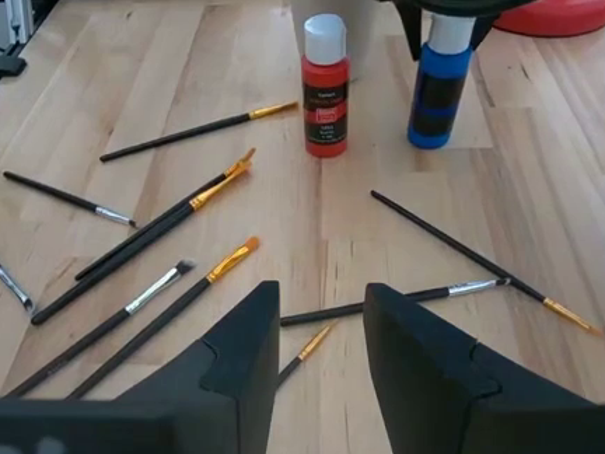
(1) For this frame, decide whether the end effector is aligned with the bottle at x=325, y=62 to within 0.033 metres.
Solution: nope
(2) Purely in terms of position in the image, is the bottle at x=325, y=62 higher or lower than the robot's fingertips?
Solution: higher
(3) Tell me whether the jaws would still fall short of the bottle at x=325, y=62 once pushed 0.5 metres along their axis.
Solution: nope
